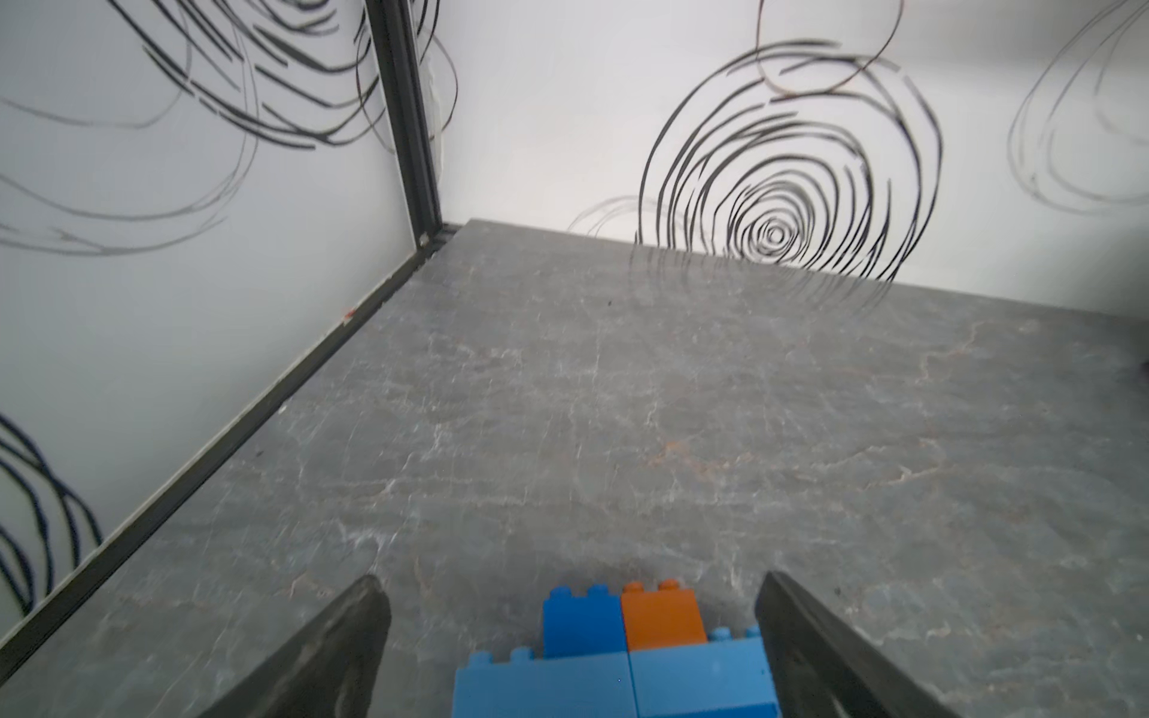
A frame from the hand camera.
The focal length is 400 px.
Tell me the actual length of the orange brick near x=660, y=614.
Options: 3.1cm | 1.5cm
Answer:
3.1cm
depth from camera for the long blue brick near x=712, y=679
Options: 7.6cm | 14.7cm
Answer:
14.7cm
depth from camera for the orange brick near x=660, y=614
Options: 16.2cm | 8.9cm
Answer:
16.2cm
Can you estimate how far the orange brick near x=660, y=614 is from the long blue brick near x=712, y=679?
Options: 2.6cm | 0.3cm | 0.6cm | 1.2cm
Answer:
2.6cm
